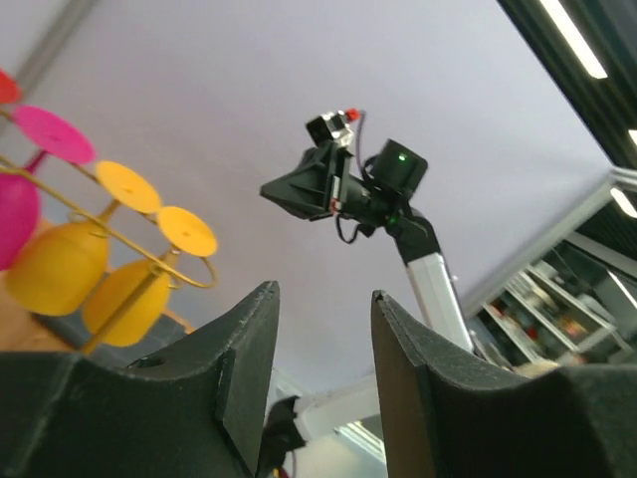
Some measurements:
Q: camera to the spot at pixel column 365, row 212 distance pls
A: About 55.1 cm from the camera.
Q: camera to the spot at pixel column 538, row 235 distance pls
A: About 92.2 cm from the camera.
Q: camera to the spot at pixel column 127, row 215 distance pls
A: About 84.2 cm from the camera.
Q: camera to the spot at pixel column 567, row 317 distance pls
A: About 422.3 cm from the camera.
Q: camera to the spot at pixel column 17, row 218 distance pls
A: About 38.9 cm from the camera.
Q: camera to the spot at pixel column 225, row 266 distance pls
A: About 90.0 cm from the camera.
